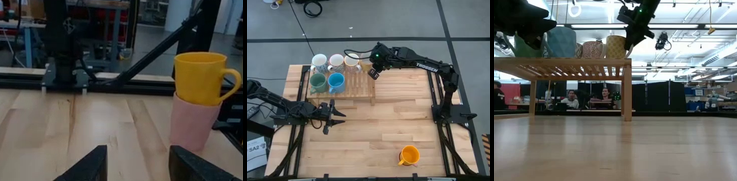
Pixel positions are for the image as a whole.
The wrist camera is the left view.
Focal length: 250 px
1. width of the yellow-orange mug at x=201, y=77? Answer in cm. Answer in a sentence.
From the image, the width of the yellow-orange mug at x=201, y=77 is estimated at 11 centimeters.
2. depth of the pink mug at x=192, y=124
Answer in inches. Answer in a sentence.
From the viewpoint of this photo, the pink mug at x=192, y=124 is 18 inches away.
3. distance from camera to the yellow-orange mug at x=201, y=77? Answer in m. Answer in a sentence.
From the viewpoint of this photo, the yellow-orange mug at x=201, y=77 is 0.42 meters away.
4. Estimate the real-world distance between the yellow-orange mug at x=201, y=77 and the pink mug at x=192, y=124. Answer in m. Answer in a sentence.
The Euclidean distance from the yellow-orange mug at x=201, y=77 to the pink mug at x=192, y=124 measures 0.09 meters.
